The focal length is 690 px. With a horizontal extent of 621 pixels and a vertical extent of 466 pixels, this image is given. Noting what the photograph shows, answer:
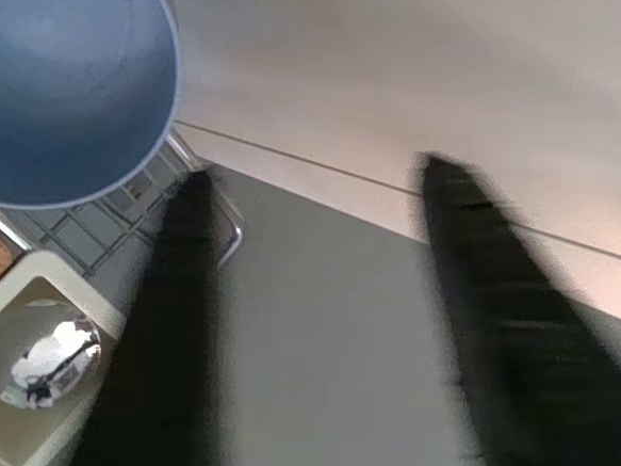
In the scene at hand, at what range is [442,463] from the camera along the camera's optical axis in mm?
265

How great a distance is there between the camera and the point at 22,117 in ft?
0.927

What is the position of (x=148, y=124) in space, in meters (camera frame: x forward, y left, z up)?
(0.265, 0.064, 0.042)

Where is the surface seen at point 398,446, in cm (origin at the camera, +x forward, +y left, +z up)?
(27.8, -3.4, -8.5)

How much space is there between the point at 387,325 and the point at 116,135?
14.6cm

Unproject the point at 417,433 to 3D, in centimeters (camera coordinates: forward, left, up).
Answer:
(27.8, -4.1, -7.9)

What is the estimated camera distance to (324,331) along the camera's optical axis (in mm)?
335

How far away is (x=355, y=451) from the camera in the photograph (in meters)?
0.285

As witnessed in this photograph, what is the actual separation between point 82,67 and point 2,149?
0.154 ft

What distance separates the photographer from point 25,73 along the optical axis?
0.924 ft

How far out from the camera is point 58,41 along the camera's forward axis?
0.278m

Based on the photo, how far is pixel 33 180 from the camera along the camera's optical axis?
10.62 inches

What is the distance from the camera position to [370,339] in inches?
12.51

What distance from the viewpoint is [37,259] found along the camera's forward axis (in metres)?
0.290
